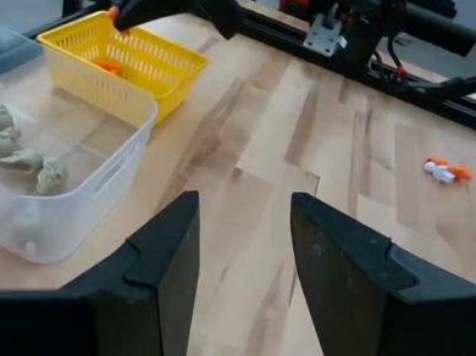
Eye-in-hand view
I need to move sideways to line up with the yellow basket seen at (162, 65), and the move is 6.9 centimetres left.
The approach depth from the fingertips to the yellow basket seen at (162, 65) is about 37.9 centimetres.
